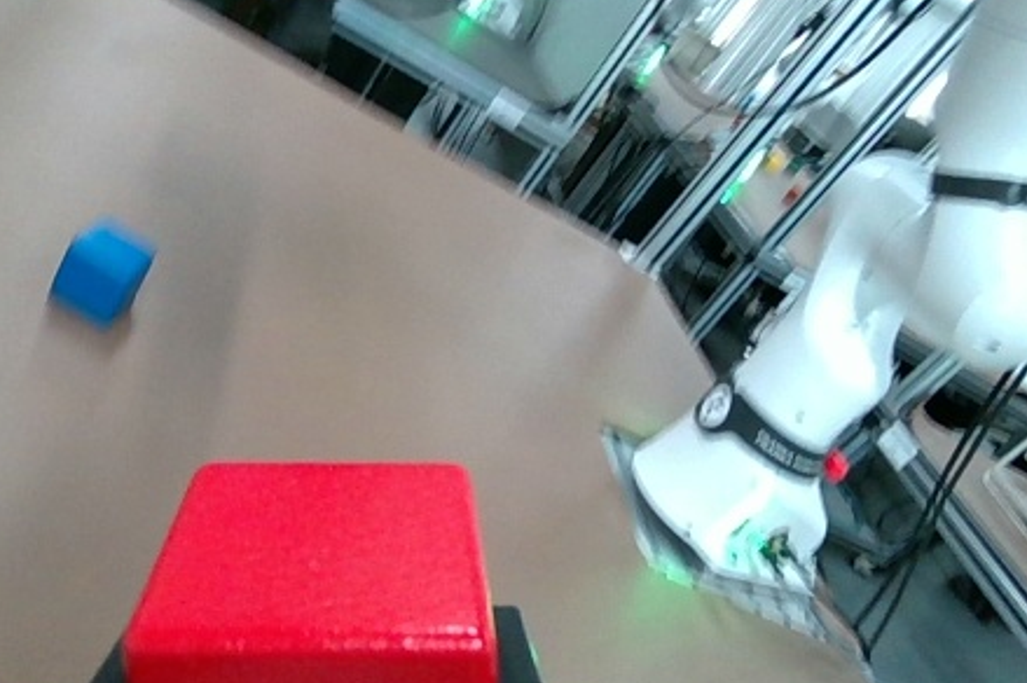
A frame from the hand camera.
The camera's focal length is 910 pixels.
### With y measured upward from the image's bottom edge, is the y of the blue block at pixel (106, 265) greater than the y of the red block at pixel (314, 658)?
yes

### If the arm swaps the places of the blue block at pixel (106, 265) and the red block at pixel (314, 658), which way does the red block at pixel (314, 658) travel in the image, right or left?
left

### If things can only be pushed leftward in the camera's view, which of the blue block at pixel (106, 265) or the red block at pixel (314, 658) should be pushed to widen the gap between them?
the blue block

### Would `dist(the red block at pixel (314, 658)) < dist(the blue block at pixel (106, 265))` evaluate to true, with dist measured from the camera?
yes

